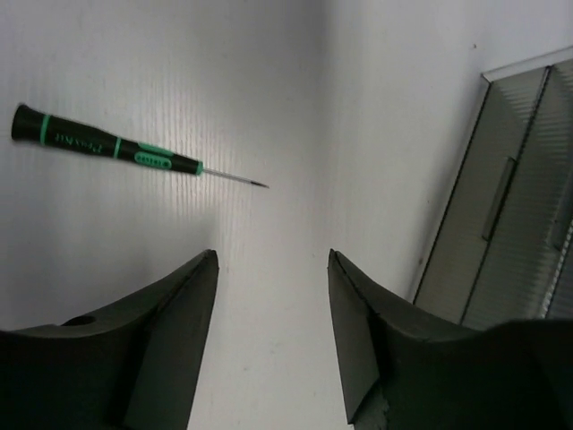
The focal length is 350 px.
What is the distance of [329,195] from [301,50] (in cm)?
10.8

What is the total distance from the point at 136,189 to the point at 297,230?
0.115 m

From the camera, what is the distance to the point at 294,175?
10.17 inches

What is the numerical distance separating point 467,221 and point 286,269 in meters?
0.160

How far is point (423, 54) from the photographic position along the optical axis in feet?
0.980

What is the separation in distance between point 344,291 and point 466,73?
0.301 meters

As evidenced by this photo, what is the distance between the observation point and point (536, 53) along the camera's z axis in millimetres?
364

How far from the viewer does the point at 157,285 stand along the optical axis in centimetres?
10.4

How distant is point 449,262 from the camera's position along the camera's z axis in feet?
0.975

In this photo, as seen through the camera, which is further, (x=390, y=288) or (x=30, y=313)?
(x=390, y=288)

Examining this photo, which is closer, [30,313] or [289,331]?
[30,313]

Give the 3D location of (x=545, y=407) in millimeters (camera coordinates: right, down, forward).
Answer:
(24, 18, 33)

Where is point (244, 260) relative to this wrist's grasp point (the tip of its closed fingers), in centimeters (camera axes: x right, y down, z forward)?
(-2.3, 1.1, 9.9)

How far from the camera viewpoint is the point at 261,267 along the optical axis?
25.4 cm

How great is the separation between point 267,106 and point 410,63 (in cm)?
13.9

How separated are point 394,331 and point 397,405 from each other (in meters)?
0.014

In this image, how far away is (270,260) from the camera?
10.11 inches

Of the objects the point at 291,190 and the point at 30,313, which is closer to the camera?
the point at 30,313

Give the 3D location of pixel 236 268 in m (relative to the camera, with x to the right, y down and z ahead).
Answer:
(-0.035, 0.033, 0.246)

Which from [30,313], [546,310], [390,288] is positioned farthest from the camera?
[390,288]

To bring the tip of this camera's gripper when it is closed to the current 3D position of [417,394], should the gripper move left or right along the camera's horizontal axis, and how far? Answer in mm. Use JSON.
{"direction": "right", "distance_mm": 28}

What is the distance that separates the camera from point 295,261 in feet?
0.872

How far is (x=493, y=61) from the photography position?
1.108 feet

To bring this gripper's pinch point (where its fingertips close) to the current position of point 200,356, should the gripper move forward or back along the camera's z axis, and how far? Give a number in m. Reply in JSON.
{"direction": "back", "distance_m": 0.025}

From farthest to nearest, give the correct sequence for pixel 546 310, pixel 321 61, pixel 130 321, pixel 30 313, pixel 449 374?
pixel 321 61
pixel 546 310
pixel 30 313
pixel 130 321
pixel 449 374

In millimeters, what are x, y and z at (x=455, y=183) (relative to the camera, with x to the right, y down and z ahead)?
(156, -35, 324)

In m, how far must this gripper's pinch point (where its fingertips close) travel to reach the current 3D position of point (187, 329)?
0.050
